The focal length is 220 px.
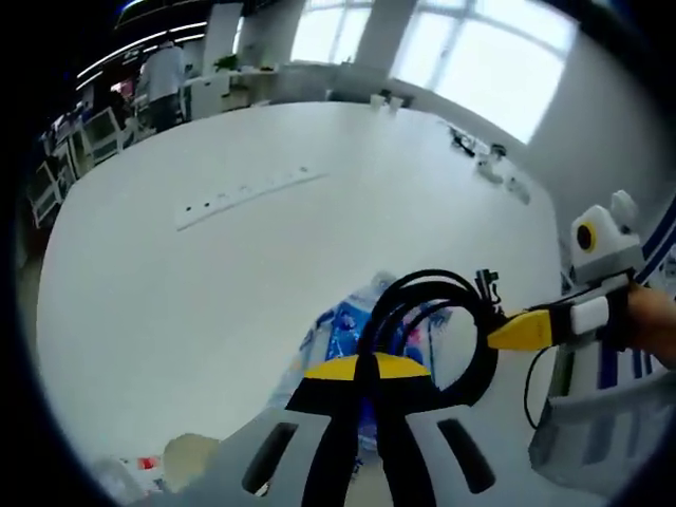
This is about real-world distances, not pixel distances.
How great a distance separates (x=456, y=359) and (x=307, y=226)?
0.27 m

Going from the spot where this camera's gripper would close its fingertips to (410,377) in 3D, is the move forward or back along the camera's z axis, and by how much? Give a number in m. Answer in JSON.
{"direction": "back", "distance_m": 0.043}

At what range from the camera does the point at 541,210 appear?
29.16 inches

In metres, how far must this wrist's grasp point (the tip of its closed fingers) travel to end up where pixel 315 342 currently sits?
0.10

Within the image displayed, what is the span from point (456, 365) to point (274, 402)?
205 millimetres

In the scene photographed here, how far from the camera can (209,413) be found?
13.6cm

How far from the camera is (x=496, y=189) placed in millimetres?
662

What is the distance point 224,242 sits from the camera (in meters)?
0.26

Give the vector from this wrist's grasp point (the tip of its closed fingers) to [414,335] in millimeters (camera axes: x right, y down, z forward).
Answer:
(62, 30, 104)

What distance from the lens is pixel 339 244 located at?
30.7 centimetres

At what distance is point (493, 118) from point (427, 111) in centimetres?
72.9

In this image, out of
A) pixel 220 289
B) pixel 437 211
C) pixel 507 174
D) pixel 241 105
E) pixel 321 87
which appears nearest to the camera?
pixel 220 289

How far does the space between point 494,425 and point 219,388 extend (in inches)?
12.37

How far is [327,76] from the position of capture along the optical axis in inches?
62.25

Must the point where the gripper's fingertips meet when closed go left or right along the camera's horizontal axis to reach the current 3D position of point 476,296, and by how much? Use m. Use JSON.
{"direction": "right", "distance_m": 0.092}

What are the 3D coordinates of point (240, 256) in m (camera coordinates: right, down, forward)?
(-0.151, -0.006, 0.255)

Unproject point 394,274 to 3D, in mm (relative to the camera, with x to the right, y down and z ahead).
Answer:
(46, 18, 298)

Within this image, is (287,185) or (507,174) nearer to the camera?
(287,185)

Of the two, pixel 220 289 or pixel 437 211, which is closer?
pixel 220 289

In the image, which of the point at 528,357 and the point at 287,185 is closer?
the point at 528,357

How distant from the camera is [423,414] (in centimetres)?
5.6

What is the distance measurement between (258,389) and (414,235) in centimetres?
31.4

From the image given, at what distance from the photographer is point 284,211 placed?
0.32m

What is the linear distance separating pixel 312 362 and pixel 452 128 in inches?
59.30

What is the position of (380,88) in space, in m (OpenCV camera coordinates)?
(0.219, -1.819, 1.845)

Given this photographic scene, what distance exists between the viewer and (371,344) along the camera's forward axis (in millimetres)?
137

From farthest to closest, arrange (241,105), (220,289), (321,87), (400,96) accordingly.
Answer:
(241,105), (400,96), (321,87), (220,289)
